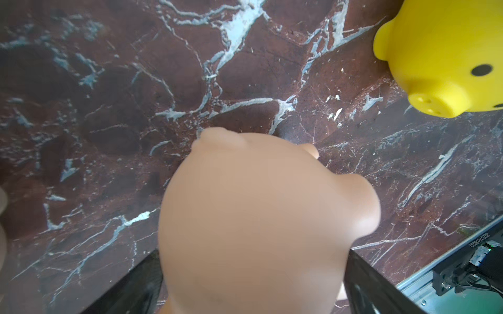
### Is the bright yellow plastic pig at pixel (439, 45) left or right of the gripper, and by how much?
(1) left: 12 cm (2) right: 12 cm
(2)

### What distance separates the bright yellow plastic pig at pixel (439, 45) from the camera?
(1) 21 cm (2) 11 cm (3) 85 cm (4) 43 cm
(2)

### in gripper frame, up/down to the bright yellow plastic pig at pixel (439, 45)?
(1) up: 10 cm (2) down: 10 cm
(1)

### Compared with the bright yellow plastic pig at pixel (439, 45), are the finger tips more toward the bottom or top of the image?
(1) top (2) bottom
(2)

